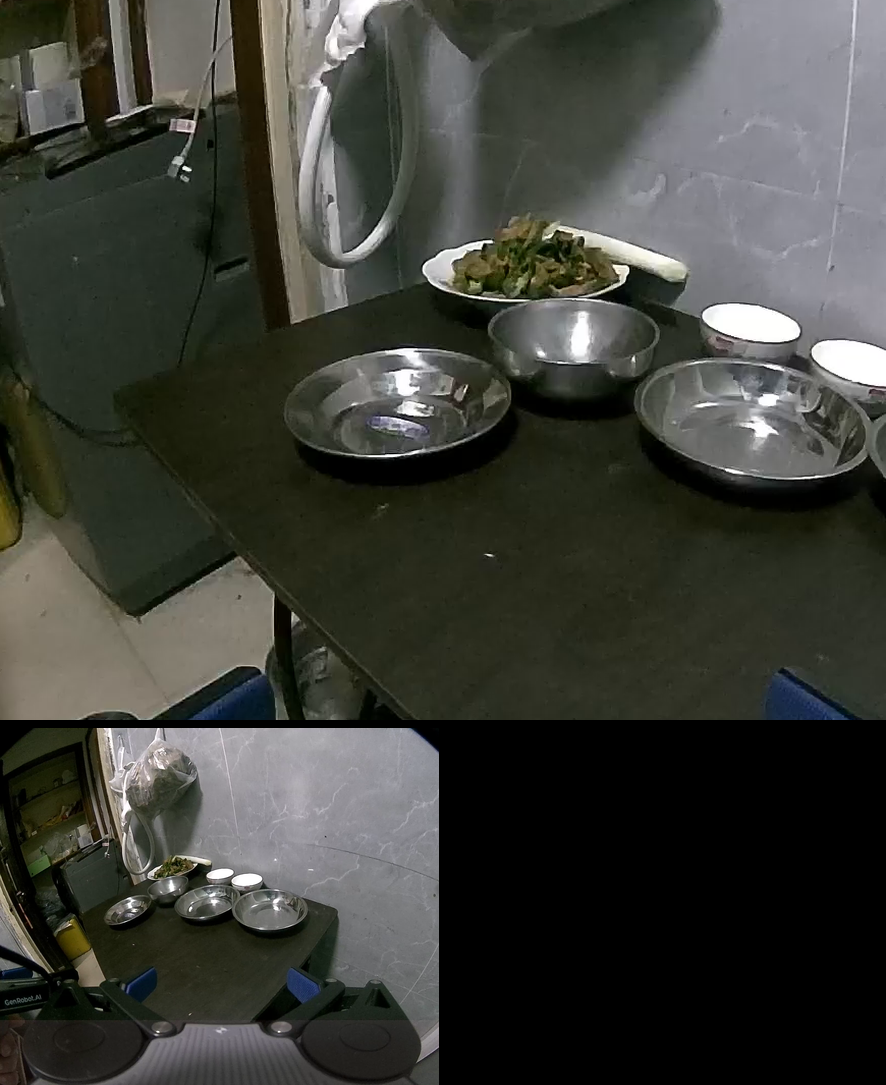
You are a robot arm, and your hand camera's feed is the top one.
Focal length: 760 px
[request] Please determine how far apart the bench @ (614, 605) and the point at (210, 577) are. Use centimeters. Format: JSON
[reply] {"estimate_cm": 133.2}
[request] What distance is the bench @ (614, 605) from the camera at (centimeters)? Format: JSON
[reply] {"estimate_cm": 36.7}
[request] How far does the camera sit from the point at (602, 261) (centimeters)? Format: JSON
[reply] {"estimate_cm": 72.5}
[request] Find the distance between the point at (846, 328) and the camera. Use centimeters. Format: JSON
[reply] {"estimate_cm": 59.2}
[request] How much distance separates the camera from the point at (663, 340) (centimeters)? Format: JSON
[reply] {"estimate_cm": 67.3}
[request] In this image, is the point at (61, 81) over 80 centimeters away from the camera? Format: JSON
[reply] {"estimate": true}
